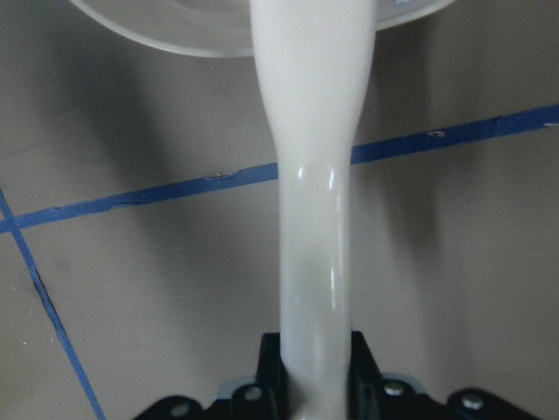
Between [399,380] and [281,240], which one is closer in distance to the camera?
[399,380]

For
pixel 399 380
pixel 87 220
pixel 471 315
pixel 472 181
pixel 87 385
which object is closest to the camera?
pixel 399 380

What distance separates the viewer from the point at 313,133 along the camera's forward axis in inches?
4.97

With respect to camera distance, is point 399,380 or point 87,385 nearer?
point 399,380

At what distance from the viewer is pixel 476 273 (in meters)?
0.23

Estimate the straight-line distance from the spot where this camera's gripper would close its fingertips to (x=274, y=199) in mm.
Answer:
108

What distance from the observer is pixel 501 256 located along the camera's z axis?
221mm

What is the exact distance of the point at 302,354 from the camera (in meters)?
0.13

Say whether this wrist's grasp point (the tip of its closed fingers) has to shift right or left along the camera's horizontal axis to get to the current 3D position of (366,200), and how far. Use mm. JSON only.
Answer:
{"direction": "right", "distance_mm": 36}

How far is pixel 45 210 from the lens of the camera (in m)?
0.30

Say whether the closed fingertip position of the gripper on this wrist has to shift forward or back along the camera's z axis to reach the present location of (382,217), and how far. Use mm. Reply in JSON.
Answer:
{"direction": "forward", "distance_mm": 71}

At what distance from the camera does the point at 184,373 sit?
1.041 ft

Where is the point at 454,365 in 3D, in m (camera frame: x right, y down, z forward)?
(0.108, 0.095, 0.251)

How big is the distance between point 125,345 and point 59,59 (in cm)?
21.5

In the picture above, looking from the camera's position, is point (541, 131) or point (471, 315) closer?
point (541, 131)

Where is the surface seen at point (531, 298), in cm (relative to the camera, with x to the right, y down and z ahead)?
(13.9, 4.8, 22.4)

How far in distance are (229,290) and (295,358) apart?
154 millimetres

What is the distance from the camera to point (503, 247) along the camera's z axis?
0.717 ft

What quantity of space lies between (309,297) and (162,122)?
16.6 cm

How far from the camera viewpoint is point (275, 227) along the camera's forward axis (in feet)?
0.83

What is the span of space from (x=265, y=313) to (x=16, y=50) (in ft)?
0.77

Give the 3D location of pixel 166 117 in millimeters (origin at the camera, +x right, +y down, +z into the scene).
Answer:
(-69, -57, 246)

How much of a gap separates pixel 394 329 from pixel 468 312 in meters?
0.04

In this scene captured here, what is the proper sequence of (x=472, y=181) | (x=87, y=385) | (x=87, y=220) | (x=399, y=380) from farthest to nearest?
1. (x=87, y=385)
2. (x=87, y=220)
3. (x=472, y=181)
4. (x=399, y=380)

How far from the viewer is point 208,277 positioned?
27.9 cm

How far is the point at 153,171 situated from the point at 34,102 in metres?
0.09

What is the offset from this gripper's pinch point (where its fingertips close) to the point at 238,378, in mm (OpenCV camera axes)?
(-44, 67, 143)
